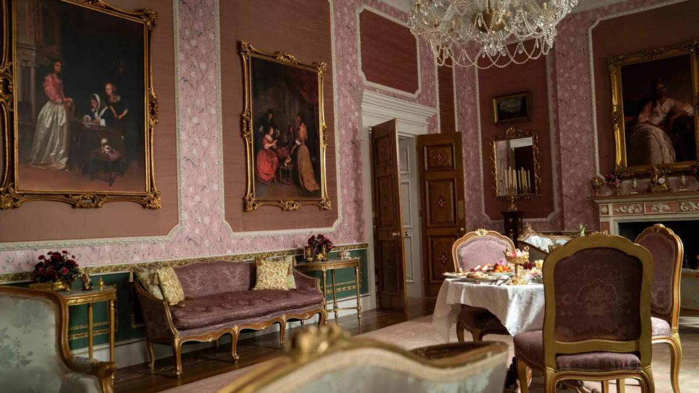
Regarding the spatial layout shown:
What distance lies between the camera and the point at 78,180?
4570 mm

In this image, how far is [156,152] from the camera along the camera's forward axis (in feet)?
17.0

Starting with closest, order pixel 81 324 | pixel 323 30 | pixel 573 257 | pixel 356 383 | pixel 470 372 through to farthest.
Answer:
pixel 356 383
pixel 470 372
pixel 573 257
pixel 81 324
pixel 323 30

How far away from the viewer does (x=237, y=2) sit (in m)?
5.97

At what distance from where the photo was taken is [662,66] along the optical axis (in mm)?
7922

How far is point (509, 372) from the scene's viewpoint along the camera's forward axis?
143 inches

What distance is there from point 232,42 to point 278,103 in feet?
2.69

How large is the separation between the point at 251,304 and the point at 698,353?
3.62 m

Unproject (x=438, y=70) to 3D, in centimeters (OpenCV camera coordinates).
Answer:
(143, -204, 906)

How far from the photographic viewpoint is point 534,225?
900 cm

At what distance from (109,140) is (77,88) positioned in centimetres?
48

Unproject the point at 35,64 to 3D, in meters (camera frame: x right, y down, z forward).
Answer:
(-2.45, -1.03, 4.38)

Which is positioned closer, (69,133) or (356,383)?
(356,383)

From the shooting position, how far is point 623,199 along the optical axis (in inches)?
312

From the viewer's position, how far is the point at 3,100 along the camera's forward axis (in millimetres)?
4207

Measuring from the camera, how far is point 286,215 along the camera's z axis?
6324 mm

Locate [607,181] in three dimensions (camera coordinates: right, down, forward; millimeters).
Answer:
(3773, -221, 8203)

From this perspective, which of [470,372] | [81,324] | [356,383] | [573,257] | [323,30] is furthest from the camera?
[323,30]

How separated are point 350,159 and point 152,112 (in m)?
2.83

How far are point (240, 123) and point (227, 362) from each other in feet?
8.12

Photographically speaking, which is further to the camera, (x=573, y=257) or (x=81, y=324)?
(x=81, y=324)

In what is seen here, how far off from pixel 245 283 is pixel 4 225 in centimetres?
221
